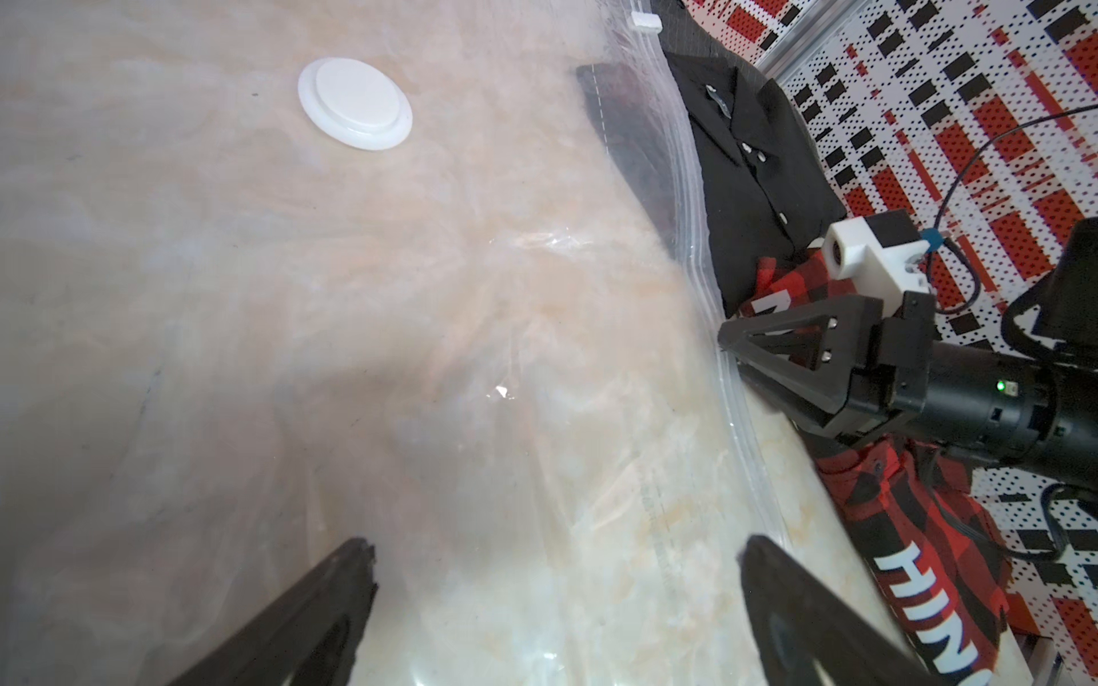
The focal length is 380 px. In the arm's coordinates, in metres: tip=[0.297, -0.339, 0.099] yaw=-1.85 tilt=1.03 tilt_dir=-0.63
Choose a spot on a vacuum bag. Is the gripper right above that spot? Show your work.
Vacuum bag: at (322, 341)
Going straight down, the gripper lands at: (453, 552)
Offset right in the image ≈ -0.068 m
Offset up in the image ≈ 0.076 m
Image right, in the arm's axes = (cos(yaw), sin(yaw)) = (cos(-1.85), sin(-1.85)) = (-0.276, -0.961)
Image up, in the arm's axes = (-sin(yaw), cos(yaw)) = (0.961, -0.276)
Move = offset right × image right + offset up × image up = -0.068 × (-0.276, -0.961) + 0.076 × (0.961, -0.276) = (0.092, 0.044) m
Target = tip + move = (0.297, -0.339) + (0.092, 0.044) = (0.389, -0.295) m
Distance to move = √(0.092² + 0.044²) = 0.102 m
Lined up (within 0.02 m)? 0.102 ≥ 0.02, so no
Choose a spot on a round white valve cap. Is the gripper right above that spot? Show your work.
Round white valve cap: at (352, 101)
Going straight down, the gripper lands at: (453, 552)
Offset right in the image ≈ -0.084 m
Offset up in the image ≈ 0.206 m
Image right, in the arm's axes = (cos(yaw), sin(yaw)) = (cos(-1.85), sin(-1.85)) = (-0.276, -0.961)
Image up, in the arm's axes = (-sin(yaw), cos(yaw)) = (0.961, -0.276)
Move = offset right × image right + offset up × image up = -0.084 × (-0.276, -0.961) + 0.206 × (0.961, -0.276) = (0.221, 0.024) m
Target = tip + move = (0.297, -0.339) + (0.221, 0.024) = (0.518, -0.315) m
Distance to move = √(0.221² + 0.024²) = 0.222 m
Lined up (within 0.02 m)? 0.222 ≥ 0.02, so no
